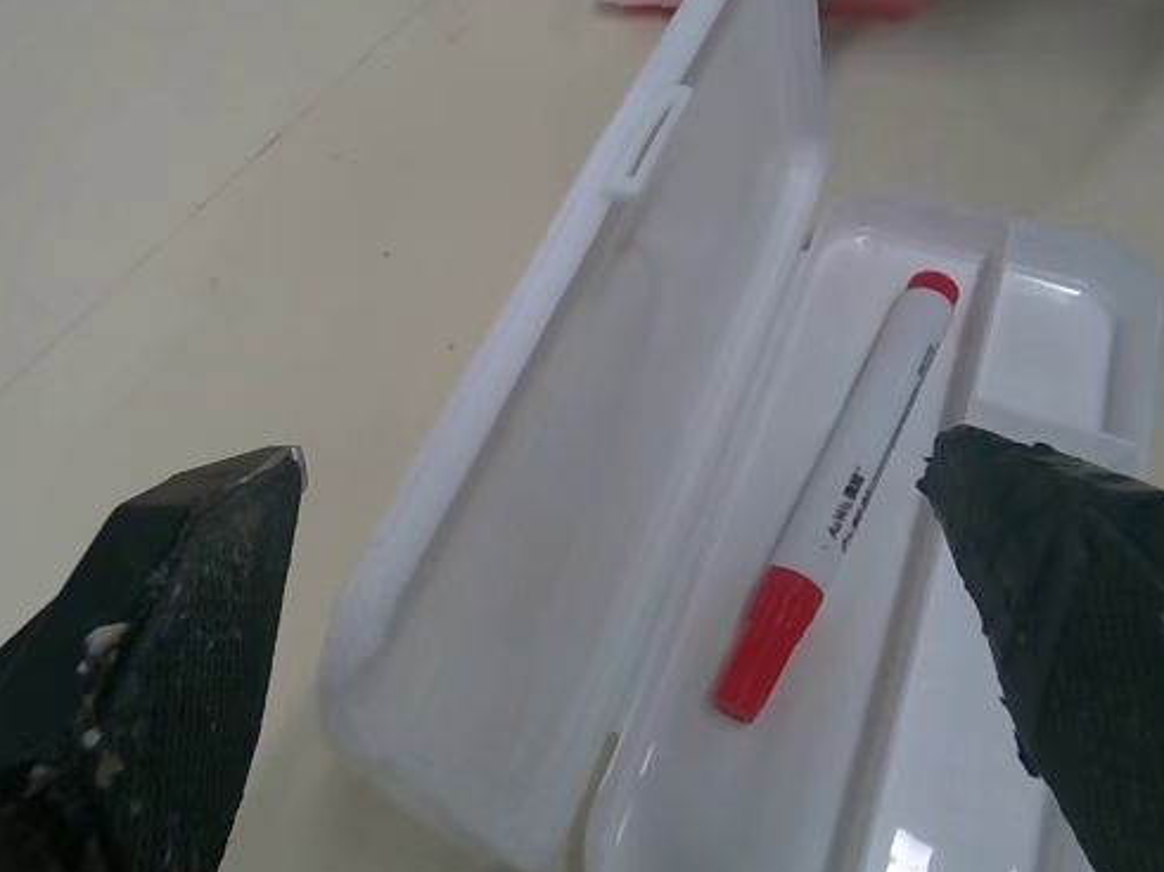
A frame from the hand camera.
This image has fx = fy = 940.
How much is the width of the pink marker at (866, 432)? -> 15 mm
